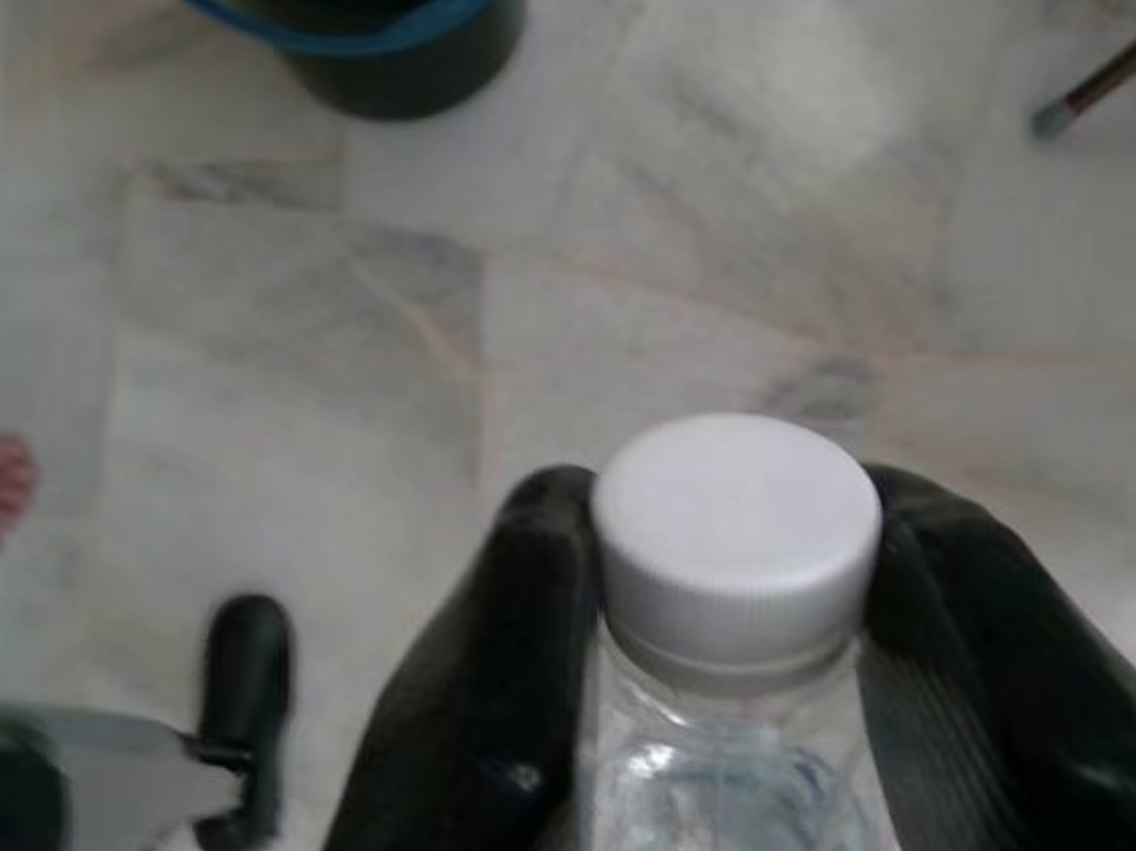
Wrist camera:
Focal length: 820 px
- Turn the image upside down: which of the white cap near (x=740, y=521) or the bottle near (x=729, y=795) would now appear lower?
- The white cap
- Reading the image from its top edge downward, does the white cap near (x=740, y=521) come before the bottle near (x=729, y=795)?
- Yes
